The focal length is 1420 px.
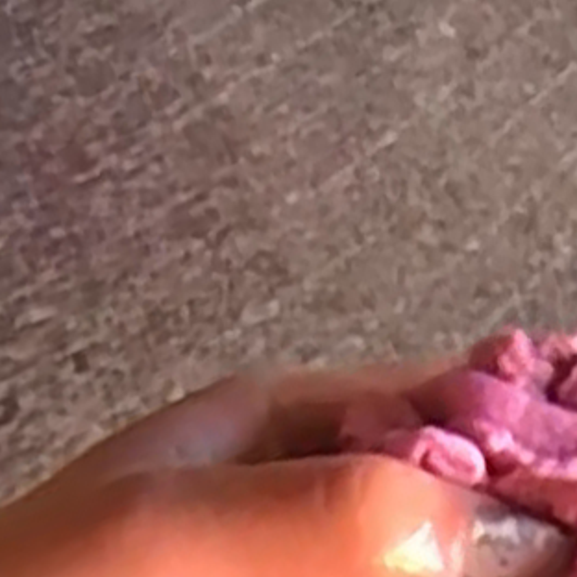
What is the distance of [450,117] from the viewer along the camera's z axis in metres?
0.574

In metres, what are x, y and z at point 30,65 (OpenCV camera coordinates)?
(-0.096, -0.083, 0.534)

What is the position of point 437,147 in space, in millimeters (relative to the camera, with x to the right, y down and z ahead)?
(60, -57, 566)

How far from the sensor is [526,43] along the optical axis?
0.613 metres

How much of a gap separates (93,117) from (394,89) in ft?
0.408

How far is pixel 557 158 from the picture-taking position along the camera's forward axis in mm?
577

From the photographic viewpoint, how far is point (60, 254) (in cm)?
49.8

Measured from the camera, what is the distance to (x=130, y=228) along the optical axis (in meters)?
0.511

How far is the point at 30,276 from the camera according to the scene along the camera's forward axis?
49.0cm

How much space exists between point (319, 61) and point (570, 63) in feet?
0.400

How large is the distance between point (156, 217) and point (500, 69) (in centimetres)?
17.4

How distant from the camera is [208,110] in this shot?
1.780 ft

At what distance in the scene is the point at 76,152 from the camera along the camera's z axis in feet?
1.704

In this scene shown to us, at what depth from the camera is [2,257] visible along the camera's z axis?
49.1 centimetres

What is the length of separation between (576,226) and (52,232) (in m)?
0.203

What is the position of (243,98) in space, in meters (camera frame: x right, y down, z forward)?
(-0.018, -0.074, 0.551)
